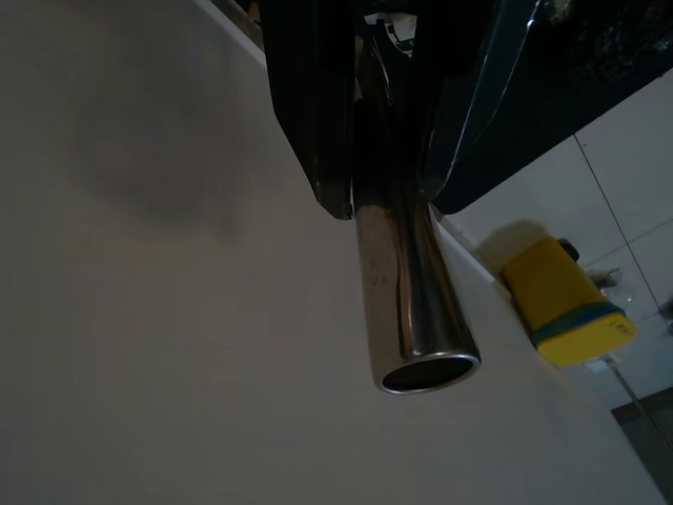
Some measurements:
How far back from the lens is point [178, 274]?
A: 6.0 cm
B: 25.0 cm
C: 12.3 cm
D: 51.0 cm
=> B
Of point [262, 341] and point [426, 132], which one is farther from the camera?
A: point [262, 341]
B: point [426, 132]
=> A
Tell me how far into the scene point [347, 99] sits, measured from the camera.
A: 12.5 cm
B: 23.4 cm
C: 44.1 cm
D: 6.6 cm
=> D
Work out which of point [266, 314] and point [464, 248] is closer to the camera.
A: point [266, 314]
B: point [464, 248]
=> A
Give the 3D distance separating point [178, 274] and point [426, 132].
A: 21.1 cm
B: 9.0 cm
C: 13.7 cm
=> A
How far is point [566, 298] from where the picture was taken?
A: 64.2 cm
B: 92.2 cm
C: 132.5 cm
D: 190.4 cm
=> B
